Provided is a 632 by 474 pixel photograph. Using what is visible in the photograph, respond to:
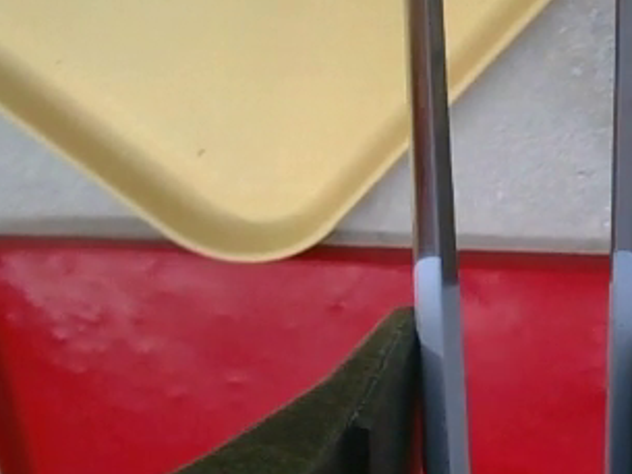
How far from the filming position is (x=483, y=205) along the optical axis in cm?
26.7

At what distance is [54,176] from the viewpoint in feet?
0.954

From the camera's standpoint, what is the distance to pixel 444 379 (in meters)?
0.124

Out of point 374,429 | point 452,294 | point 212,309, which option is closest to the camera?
point 374,429

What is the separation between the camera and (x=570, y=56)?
9.53 inches

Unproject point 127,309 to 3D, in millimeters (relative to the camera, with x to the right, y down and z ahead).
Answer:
(-56, 23, 305)

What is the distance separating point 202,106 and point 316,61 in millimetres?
36

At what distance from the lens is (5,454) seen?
1.104 ft

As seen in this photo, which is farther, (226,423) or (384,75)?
(226,423)

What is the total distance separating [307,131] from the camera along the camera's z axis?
26.6 centimetres

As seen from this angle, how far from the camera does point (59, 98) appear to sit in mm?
276

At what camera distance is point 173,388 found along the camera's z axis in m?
0.316

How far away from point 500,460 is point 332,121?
0.130m

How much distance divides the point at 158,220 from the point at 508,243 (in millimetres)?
102

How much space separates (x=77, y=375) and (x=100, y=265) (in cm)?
4.4

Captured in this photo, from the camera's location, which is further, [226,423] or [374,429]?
[226,423]

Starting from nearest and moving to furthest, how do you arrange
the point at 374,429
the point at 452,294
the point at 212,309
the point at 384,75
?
the point at 374,429 < the point at 452,294 < the point at 384,75 < the point at 212,309

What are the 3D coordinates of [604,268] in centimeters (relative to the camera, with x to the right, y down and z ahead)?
(8.7, 1.0, 26.4)

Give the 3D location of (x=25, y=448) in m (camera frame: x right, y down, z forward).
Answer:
(-0.095, 0.072, 0.338)

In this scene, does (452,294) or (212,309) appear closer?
(452,294)

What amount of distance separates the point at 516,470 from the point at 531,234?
0.293 feet

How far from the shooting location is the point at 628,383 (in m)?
0.119

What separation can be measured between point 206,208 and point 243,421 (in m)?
0.079
